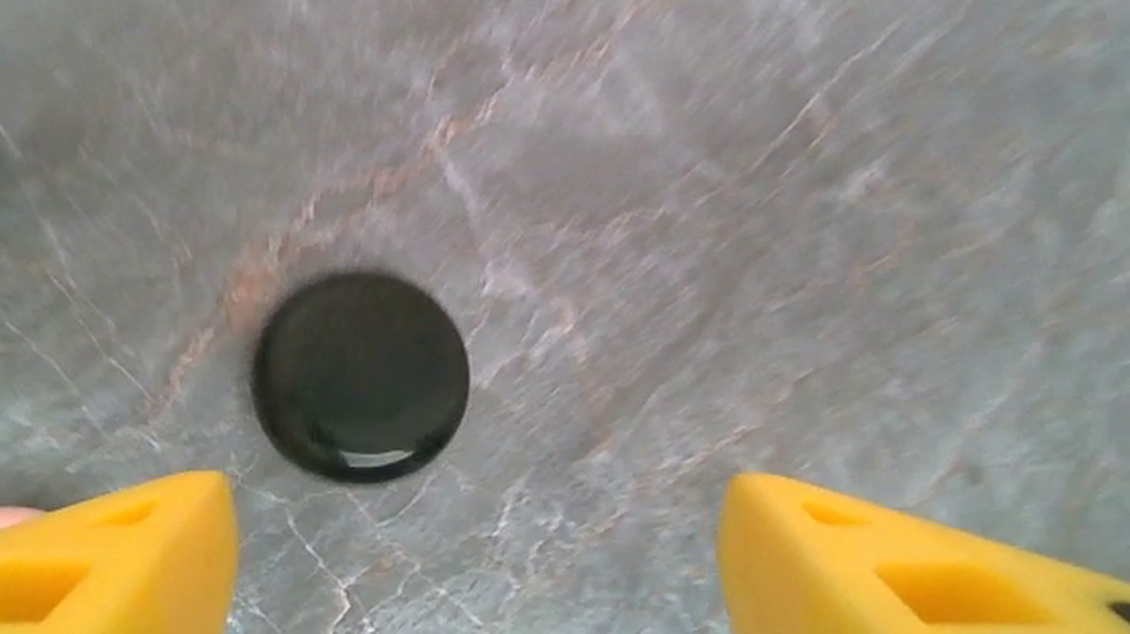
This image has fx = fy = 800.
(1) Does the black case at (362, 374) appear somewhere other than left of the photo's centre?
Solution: no
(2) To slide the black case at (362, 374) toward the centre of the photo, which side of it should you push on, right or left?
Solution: left
